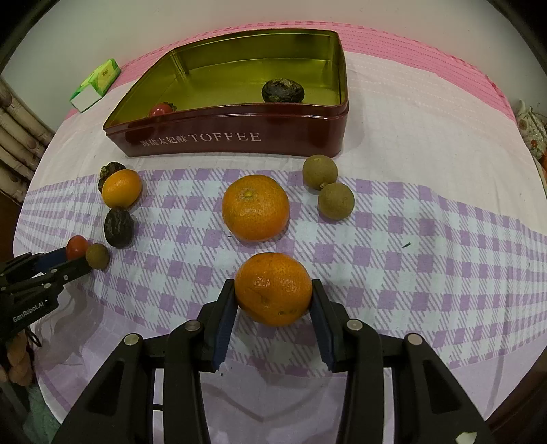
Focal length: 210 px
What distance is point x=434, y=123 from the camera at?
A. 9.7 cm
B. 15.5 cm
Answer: B. 15.5 cm
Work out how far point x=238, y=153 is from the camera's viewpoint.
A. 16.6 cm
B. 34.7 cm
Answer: A. 16.6 cm
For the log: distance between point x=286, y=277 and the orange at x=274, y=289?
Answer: 0.8 cm.
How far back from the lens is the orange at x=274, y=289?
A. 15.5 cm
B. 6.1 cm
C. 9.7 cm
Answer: C. 9.7 cm
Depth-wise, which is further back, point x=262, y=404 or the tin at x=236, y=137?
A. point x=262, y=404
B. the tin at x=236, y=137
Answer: B. the tin at x=236, y=137
